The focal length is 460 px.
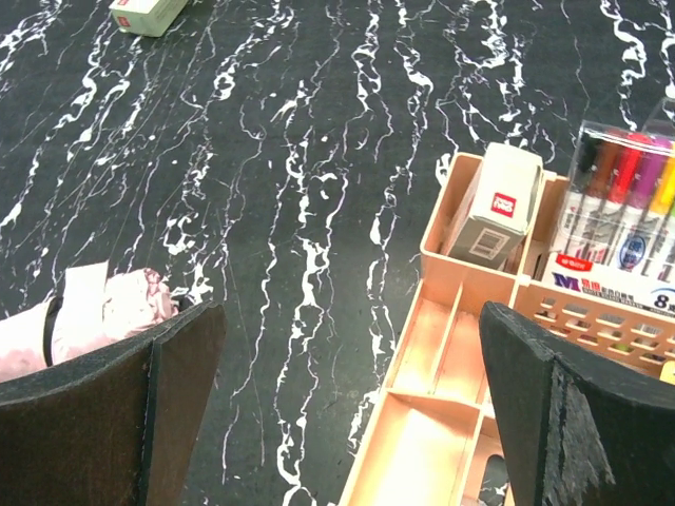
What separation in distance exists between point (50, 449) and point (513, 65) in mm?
507

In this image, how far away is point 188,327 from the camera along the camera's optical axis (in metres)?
0.125

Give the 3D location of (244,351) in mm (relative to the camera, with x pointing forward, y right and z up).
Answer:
(371, -74, -79)

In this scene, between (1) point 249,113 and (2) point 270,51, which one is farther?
(2) point 270,51

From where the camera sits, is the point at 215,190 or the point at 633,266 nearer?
the point at 633,266

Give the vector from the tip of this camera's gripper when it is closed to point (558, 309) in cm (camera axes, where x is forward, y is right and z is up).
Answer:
(12.1, 13.2, -1.6)

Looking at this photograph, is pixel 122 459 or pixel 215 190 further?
pixel 215 190

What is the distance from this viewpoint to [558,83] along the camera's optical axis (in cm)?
44.3

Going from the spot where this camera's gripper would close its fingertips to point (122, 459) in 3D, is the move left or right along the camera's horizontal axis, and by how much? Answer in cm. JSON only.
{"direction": "left", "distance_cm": 4.6}

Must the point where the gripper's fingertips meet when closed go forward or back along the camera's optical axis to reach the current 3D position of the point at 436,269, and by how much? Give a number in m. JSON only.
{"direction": "forward", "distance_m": 0.148}

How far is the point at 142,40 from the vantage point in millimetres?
587

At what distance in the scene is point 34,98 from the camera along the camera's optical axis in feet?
1.860

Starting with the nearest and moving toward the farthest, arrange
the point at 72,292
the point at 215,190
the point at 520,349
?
the point at 520,349, the point at 72,292, the point at 215,190

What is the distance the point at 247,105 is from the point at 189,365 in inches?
16.76

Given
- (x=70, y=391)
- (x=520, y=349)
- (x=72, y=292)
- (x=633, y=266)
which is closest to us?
(x=70, y=391)

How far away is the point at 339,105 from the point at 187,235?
20.2cm

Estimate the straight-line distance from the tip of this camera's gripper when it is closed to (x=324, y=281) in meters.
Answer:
0.239

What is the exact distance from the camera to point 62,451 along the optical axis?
0.075 meters

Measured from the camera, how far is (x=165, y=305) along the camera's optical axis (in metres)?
0.358

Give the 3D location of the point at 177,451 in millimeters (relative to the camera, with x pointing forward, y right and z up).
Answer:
(118, -40, -50)

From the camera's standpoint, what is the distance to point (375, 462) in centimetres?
29.5

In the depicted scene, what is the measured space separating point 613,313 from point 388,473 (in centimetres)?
17.4

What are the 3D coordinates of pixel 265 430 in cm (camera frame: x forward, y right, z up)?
(33.9, -5.2, -13.1)

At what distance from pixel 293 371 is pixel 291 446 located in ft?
0.178

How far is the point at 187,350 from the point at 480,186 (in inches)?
7.29

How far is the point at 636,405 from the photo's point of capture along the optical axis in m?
0.060

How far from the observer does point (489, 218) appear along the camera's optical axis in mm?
243
